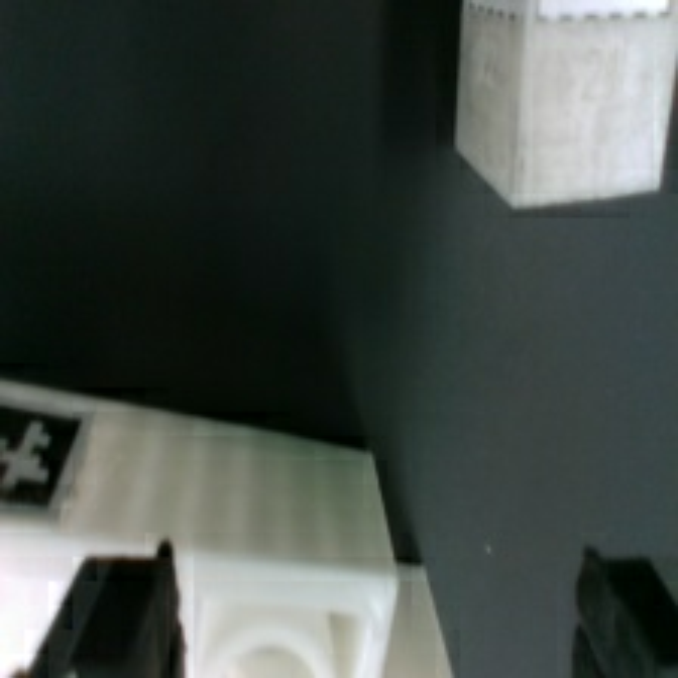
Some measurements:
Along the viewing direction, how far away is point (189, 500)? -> 105 millimeters
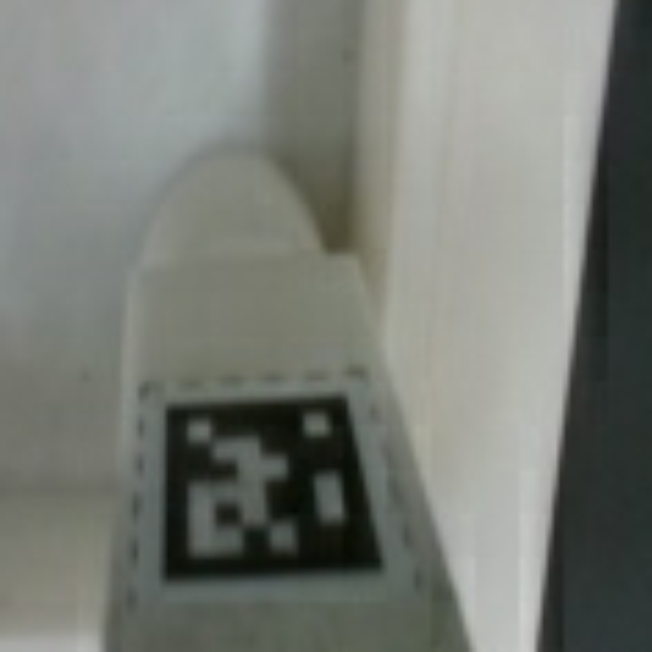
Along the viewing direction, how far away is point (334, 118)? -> 144 millimeters
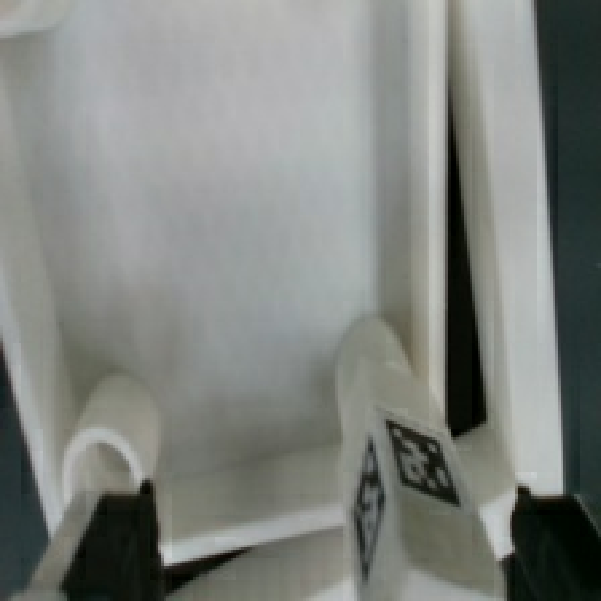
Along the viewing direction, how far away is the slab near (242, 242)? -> 179 millimeters
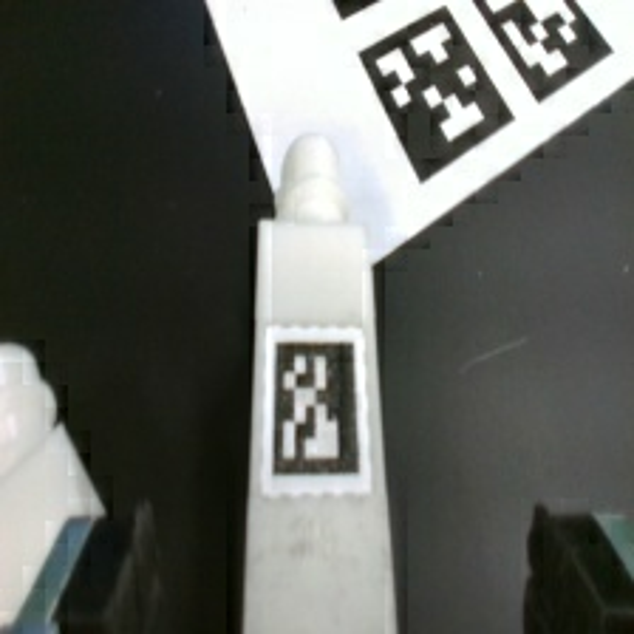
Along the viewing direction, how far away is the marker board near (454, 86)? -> 189 millimeters
